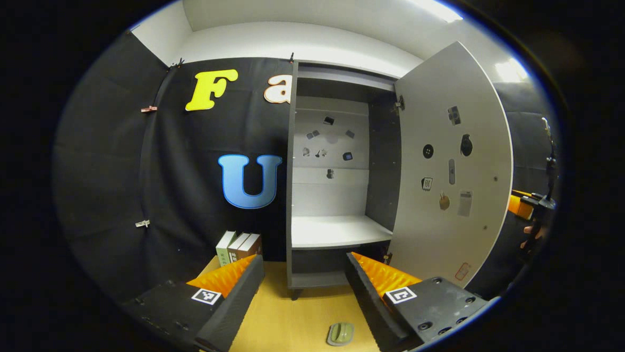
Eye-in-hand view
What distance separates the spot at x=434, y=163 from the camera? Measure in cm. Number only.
36.1
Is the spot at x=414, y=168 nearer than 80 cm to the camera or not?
Yes.
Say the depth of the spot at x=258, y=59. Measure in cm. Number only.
79.7
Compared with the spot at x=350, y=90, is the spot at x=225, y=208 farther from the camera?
Yes.
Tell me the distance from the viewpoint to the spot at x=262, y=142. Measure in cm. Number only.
83.5
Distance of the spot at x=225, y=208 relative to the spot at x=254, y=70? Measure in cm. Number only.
91.9
